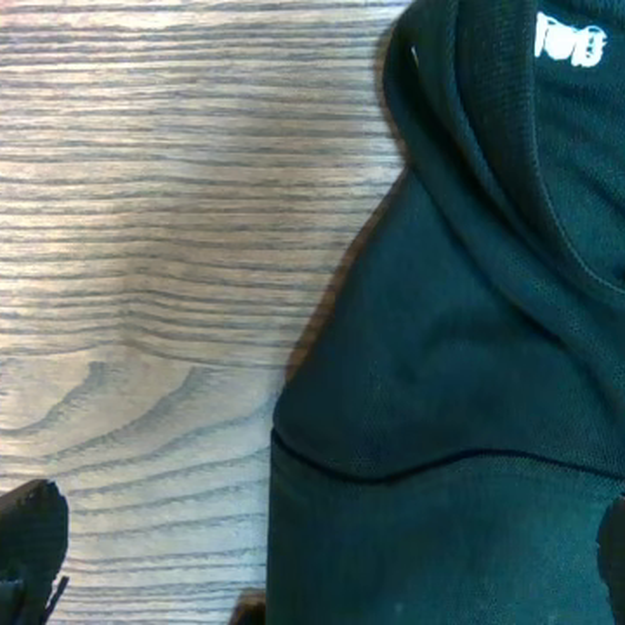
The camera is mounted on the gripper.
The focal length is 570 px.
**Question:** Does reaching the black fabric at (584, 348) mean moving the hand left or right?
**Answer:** right

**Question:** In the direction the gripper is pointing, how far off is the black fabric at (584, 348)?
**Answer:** ~5.8 cm

